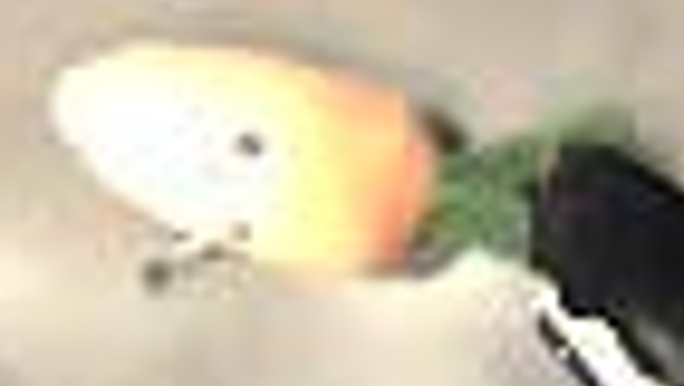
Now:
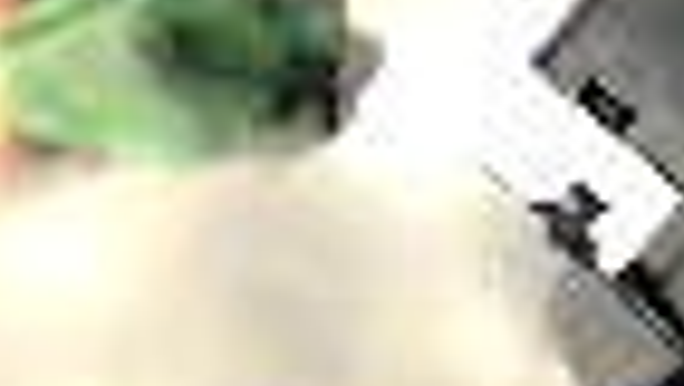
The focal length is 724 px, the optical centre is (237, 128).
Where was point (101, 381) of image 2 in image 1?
out of view
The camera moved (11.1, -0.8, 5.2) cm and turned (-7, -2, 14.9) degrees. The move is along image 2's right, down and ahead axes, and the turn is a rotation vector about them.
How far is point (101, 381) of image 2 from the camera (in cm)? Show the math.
Match in image 1: out of view, so can't triangulate
Estimated depth ≈ 18.2 cm
